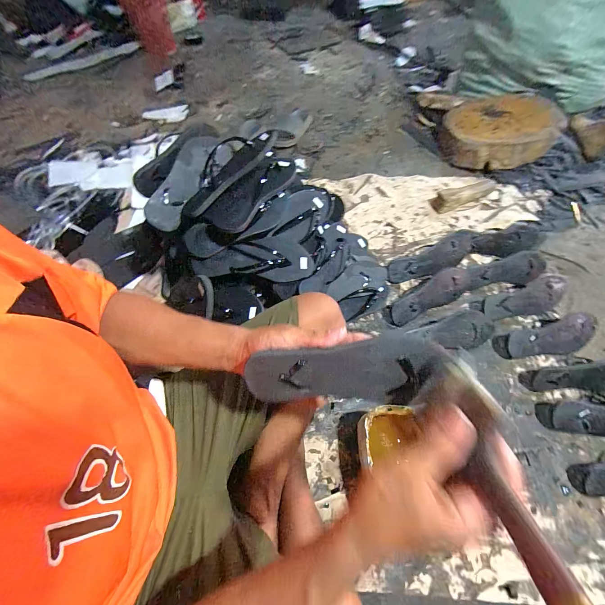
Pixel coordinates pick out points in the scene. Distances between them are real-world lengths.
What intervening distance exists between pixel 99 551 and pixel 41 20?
230.9cm

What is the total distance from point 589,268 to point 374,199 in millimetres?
631

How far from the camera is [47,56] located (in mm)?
1453

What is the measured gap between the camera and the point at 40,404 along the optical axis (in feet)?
0.632

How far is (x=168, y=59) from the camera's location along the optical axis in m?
1.438

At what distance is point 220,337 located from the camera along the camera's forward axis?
0.342 metres

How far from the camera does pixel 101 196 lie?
861 millimetres

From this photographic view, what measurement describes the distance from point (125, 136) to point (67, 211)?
513 millimetres

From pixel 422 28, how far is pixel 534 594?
2.360 metres

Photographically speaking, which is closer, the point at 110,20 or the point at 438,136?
the point at 438,136

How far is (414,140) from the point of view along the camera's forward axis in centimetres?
108.4

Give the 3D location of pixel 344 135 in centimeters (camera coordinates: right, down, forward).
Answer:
(16.5, -66.3, 113.2)

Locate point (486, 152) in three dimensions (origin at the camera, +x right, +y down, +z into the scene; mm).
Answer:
(635, -517, 985)

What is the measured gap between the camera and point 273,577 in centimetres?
23.7

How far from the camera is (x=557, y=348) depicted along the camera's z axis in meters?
0.665

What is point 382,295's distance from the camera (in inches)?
29.01

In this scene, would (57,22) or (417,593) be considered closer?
(417,593)

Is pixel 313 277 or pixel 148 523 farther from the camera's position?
pixel 313 277

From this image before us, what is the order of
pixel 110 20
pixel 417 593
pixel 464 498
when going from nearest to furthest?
pixel 464 498
pixel 417 593
pixel 110 20

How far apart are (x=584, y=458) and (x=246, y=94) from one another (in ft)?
5.525

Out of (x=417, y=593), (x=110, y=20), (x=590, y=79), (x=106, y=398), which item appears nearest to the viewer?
(x=106, y=398)

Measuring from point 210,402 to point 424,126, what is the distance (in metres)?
1.241

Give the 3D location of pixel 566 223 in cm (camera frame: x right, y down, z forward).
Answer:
(81.2, -24.3, 87.9)
